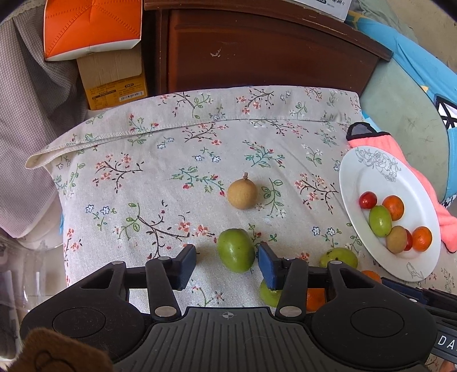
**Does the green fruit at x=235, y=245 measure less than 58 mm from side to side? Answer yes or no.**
Yes.

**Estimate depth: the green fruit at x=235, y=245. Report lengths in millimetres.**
151 mm.

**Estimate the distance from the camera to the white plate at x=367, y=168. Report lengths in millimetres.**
249 mm.

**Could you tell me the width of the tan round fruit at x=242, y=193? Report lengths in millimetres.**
27 mm.

